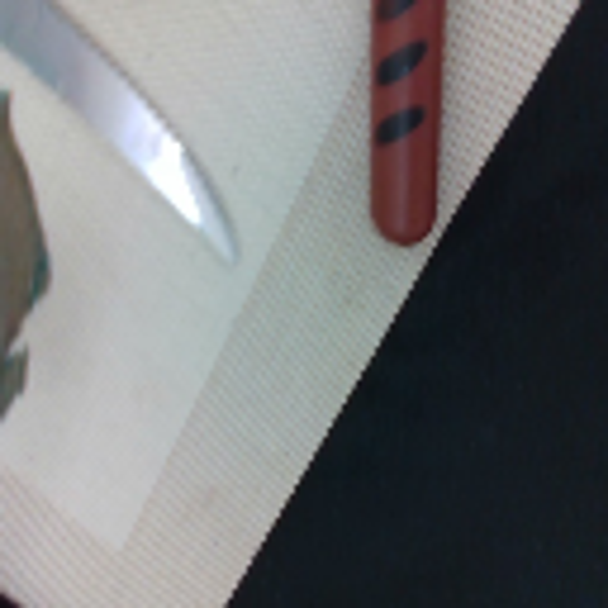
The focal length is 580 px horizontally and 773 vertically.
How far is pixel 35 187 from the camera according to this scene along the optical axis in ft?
0.494

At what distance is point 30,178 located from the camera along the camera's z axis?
5.92 inches

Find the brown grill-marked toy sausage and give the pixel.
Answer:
(406,121)
